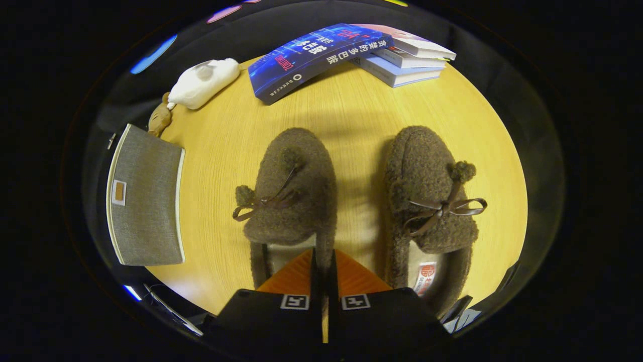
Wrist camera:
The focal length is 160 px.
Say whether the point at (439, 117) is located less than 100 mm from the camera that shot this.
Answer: No.
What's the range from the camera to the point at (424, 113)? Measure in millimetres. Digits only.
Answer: 193
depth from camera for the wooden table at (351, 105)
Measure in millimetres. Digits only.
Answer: 214
